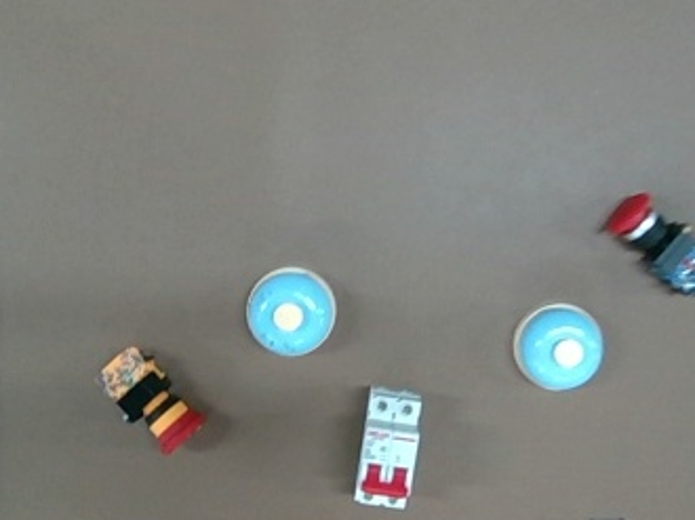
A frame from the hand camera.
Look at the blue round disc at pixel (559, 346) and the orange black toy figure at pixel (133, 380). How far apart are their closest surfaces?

approximately 0.227 metres

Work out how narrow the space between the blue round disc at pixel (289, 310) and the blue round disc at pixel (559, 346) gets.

approximately 0.131 metres

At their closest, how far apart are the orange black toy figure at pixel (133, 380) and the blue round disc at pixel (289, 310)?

approximately 0.067 metres

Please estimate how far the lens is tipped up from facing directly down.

approximately 4°

